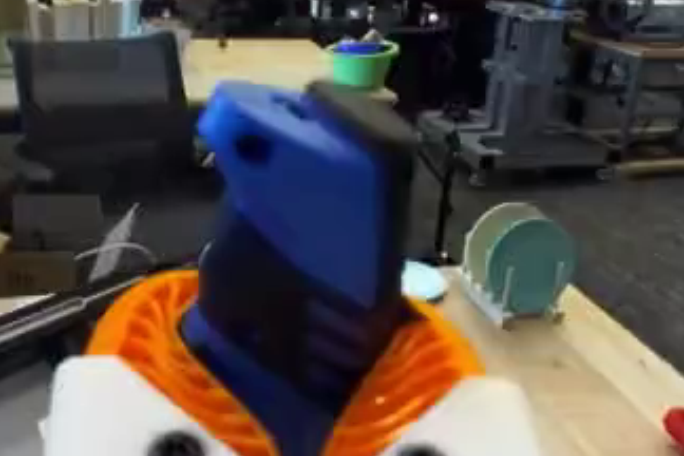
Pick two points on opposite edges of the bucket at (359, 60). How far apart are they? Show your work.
Actual size ≈ 21.0 cm
Opposite edges: (333, 67), (390, 65)
Size in the image = √((390 − 333)² + (67 − 65)²) = 57 px
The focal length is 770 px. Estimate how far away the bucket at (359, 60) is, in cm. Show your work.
Depth = focal length × actual size / size in the image = 770 × 21.0 / 57 = 283.7 cm
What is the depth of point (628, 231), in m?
3.633
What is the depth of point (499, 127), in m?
4.451
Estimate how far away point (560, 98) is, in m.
4.980
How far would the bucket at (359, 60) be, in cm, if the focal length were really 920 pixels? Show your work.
Depth = focal length × actual size / size in the image = 920 × 21.0 / 57 = 338.9 cm
